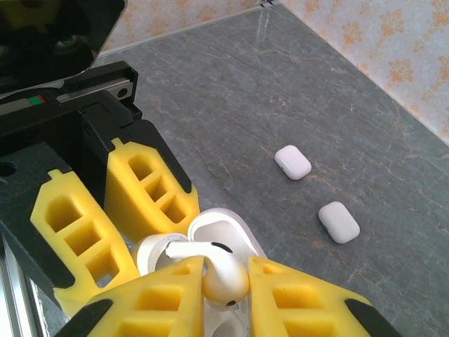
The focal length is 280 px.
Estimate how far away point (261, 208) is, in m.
0.425
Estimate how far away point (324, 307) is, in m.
0.062
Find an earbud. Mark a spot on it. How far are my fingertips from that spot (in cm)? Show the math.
Where the fingertips would meet: at (228, 269), depth ≈ 9.3 cm
Earbud: at (225, 280), depth ≈ 8.2 cm
Ahead = object depth - fingertip depth = 8.2 - 9.3 = -1.1 cm
Right of the fingertips ≈ -0.1 cm
Down from the fingertips ≈ -0.1 cm
Total distance = sqrt(ahead^2 + right^2 + down^2) = sqrt((-1.1)^2 + (-0.1)^2 + (-0.1)^2) = 1.1 cm
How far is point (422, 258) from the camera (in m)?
0.400
